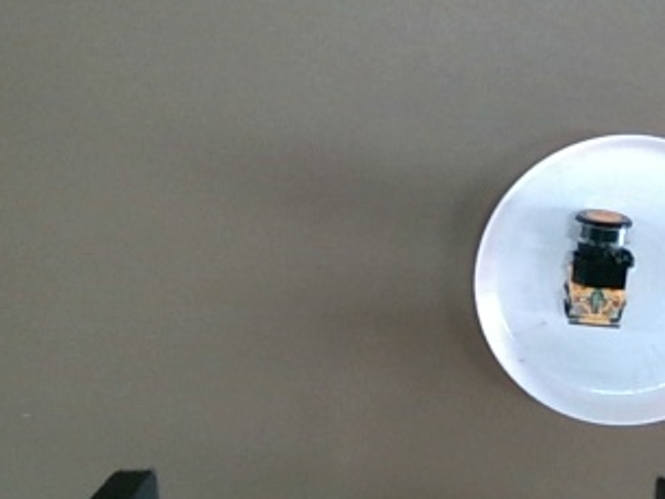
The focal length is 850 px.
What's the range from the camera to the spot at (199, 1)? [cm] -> 53.0
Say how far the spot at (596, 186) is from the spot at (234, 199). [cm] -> 22.9
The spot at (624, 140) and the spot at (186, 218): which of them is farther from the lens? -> spot at (186, 218)
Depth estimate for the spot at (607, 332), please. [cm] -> 52.2
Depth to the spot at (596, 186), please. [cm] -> 50.2
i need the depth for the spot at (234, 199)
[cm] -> 55.4
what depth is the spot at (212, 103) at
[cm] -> 54.3
